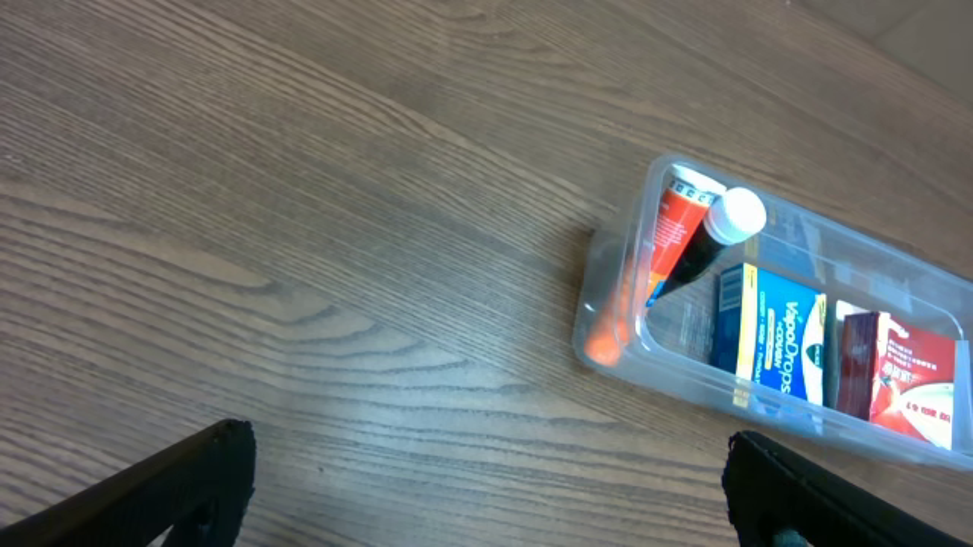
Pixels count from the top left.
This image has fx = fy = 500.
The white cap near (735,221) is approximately 3.4 cm in width.
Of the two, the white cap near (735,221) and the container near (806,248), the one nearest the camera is the white cap.
